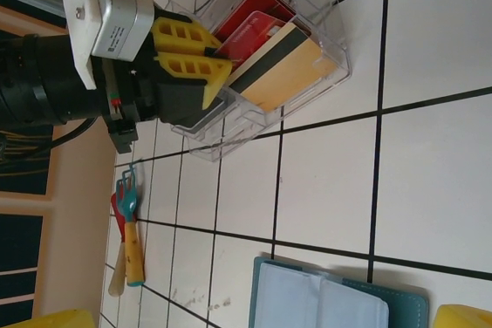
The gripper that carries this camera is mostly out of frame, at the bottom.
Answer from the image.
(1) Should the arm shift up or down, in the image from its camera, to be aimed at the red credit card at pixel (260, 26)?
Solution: Go up to aim at the red credit card at pixel (260, 26).
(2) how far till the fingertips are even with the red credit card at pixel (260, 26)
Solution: Approximately 21.2 cm.
